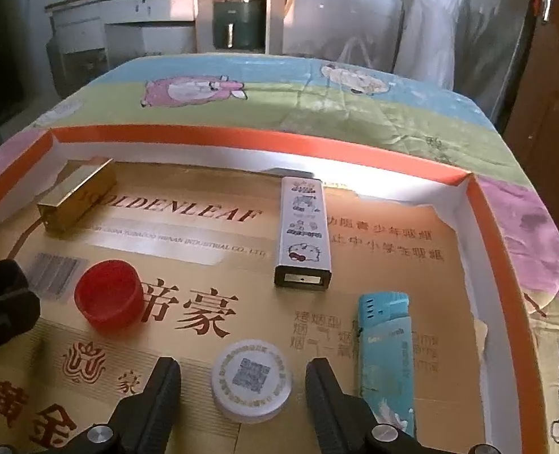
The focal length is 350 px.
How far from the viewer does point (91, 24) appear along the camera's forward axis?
1.376m

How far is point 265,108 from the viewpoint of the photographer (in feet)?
1.036

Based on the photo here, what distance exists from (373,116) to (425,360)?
254 mm

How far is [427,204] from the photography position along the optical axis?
211 millimetres

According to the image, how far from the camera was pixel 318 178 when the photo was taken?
0.712ft

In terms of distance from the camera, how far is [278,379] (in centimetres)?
11.2

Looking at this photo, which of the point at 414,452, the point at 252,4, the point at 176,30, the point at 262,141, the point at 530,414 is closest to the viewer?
the point at 414,452

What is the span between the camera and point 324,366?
10.5cm

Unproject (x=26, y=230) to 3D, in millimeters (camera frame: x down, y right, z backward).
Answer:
(-3, -152, -173)

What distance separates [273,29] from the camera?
1.423 metres

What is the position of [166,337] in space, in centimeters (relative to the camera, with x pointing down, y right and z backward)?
(4.5, -4.6, -13.3)

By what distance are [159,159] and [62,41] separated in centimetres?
191.9

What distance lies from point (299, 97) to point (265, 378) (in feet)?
0.965

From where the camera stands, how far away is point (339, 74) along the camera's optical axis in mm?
423

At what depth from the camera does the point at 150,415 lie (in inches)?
3.11

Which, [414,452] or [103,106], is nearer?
[414,452]

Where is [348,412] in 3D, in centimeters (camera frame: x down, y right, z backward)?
(4.8, 1.9, -8.1)

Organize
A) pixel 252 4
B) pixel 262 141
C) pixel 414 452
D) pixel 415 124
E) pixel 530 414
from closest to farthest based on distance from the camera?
pixel 414 452
pixel 530 414
pixel 262 141
pixel 415 124
pixel 252 4

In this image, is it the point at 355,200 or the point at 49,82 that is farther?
the point at 49,82

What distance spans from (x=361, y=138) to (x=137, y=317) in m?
0.226

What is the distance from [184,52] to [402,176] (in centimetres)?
178.1

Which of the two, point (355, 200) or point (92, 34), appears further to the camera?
point (92, 34)

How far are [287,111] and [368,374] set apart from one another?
253 millimetres
